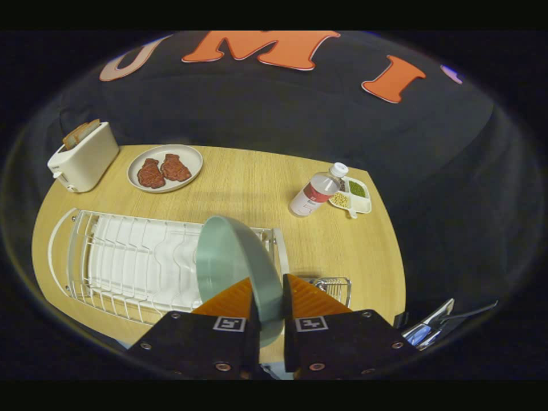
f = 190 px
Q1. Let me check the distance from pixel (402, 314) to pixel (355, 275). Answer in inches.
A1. 10.0in.

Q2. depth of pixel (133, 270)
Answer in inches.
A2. 10.3in.

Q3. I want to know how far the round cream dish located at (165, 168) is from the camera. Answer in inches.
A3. 15.5in.

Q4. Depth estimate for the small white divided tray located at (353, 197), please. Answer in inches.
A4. 20.2in.

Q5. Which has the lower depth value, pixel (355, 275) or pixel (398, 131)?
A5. Pixel (355, 275).

